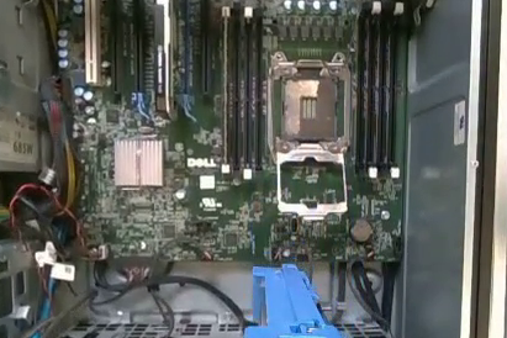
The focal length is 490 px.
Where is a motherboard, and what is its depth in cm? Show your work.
Pixel: (232, 65)
Endpoints: (69, 98), (405, 98)
Apparent size = 405 − 69 = 336 px
Physical size ≈ 31.6 cm
Depth = focal length × physical size / apparent size = 490 × 31.6 / 336 = 46.1 cm
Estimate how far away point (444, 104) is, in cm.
38.0
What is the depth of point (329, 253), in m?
0.48
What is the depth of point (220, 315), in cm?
49.1
